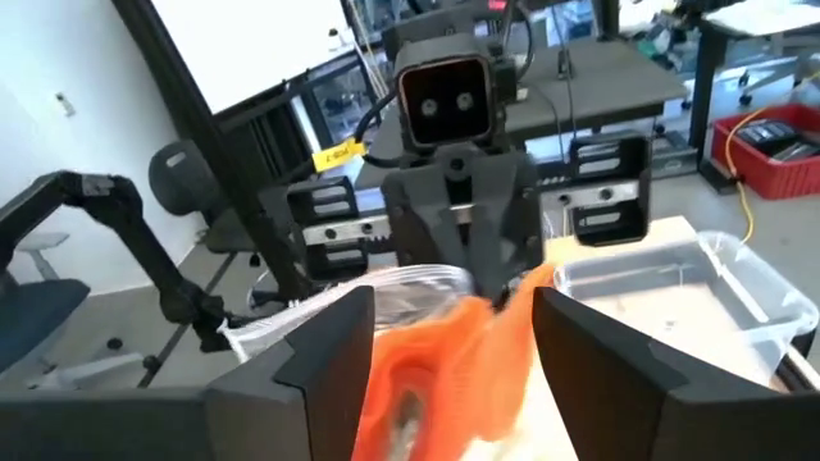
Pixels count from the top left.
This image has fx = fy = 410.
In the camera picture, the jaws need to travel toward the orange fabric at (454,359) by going down.
